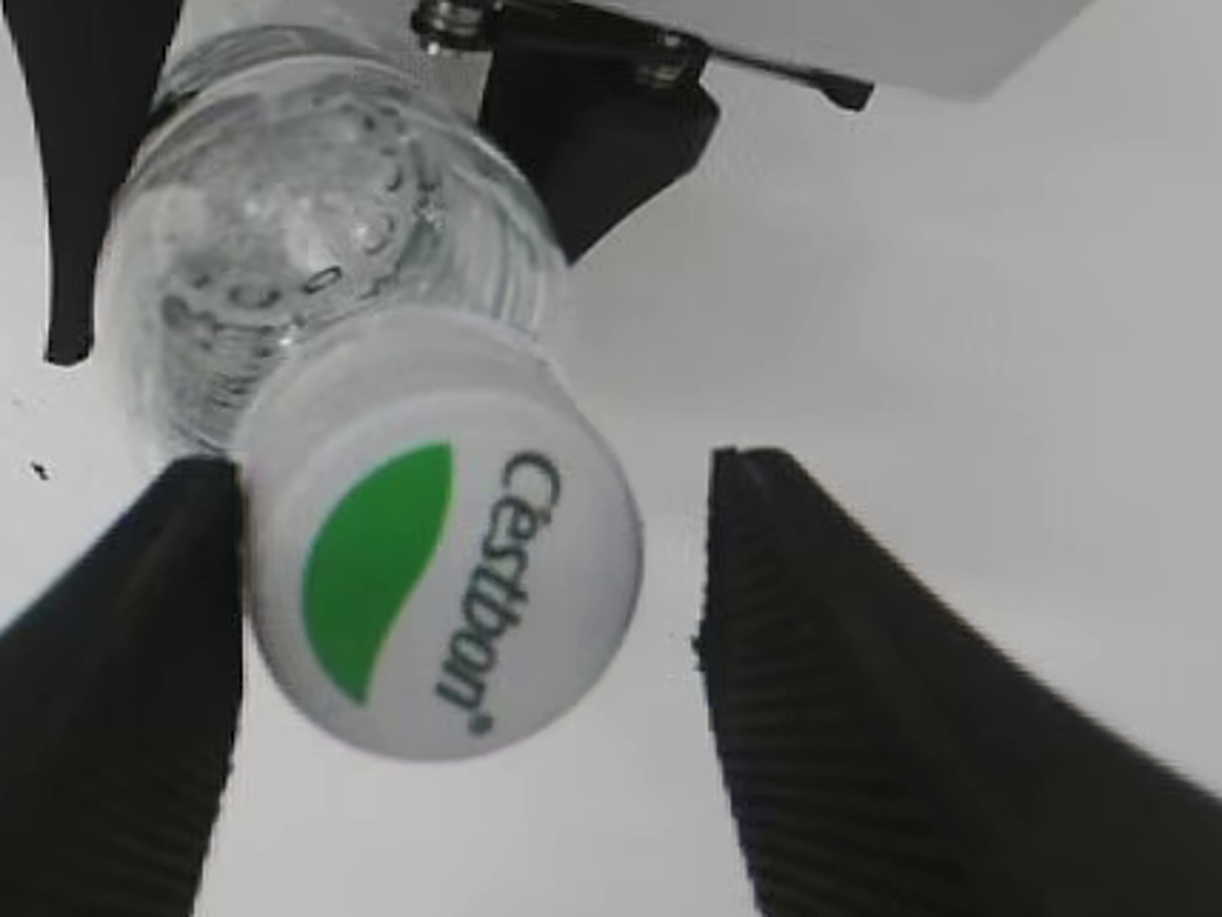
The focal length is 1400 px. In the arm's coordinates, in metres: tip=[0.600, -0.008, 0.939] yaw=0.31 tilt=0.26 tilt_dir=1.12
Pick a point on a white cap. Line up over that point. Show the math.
White cap: at (443, 544)
Where the gripper would land: (484, 561)
Error right in the image ≈ -0.006 m
Error up in the image ≈ 0.010 m
Image right, in the arm's axes = (cos(yaw), sin(yaw)) = (cos(0.31), sin(0.31)) = (0.952, 0.305)
Image up, in the arm's axes = (-sin(yaw), cos(yaw)) = (-0.305, 0.952)
Move = error right × image right + error up × image up = -0.006 × (0.952, 0.305) + 0.010 × (-0.305, 0.952) = (-0.009, 0.008) m
Target = tip + move = (0.600, -0.008) + (-0.009, 0.008) = (0.591, 0.000) m
Length of the move = √((-0.009)² + 0.008²) = 0.012 m
Lined up already (within 0.02 m)? 0.012 < 0.02, so yes
